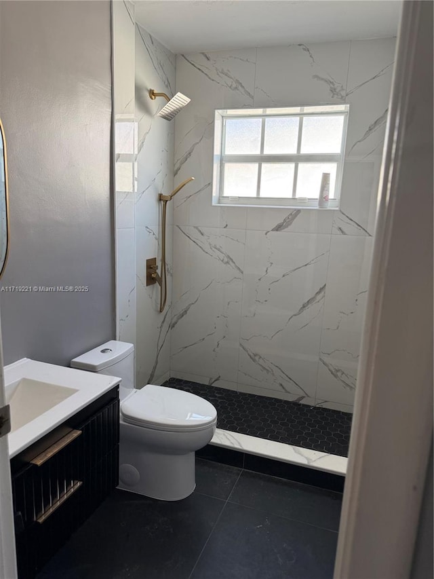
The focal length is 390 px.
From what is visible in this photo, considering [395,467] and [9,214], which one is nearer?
[395,467]

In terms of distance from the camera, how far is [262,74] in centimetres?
264

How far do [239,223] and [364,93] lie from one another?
1138 mm

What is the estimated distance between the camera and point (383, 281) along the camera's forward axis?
0.45m

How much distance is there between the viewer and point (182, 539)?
69.1 inches

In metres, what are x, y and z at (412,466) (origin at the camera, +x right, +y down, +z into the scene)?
(0.23, 0.21, 0.47)

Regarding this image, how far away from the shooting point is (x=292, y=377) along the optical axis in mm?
2916

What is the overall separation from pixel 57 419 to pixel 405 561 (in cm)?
112

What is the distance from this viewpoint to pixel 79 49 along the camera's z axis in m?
1.79

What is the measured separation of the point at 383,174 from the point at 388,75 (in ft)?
7.97

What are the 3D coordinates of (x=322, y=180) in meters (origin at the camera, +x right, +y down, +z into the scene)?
(0.72, -0.74, 2.68)

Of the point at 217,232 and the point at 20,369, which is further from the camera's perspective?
the point at 217,232

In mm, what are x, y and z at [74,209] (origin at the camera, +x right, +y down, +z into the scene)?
(-677, -381, 1873)

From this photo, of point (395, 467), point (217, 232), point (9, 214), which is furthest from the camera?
point (217, 232)

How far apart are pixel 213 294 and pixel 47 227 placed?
4.97 ft

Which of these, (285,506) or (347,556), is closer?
(347,556)

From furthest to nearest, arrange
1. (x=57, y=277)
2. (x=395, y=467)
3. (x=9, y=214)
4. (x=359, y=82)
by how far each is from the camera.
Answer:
(x=359, y=82) > (x=57, y=277) > (x=9, y=214) > (x=395, y=467)

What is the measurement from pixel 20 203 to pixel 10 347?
579mm

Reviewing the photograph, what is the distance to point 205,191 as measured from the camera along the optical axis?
2.90m

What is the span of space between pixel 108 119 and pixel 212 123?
0.96 metres

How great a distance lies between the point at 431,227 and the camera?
41cm

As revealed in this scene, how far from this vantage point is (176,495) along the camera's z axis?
1.98m

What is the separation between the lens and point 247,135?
2.90m
